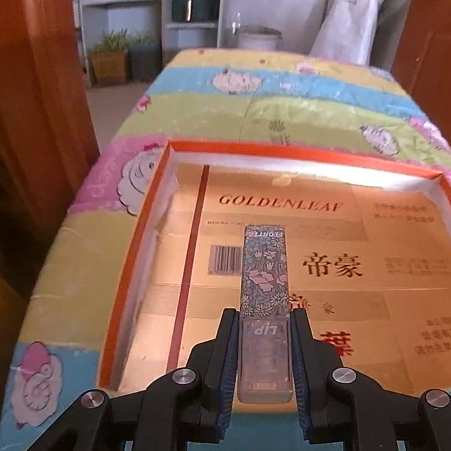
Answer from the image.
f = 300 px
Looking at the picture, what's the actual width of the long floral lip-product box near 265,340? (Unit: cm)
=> 1.8
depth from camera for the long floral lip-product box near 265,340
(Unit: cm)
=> 10.3
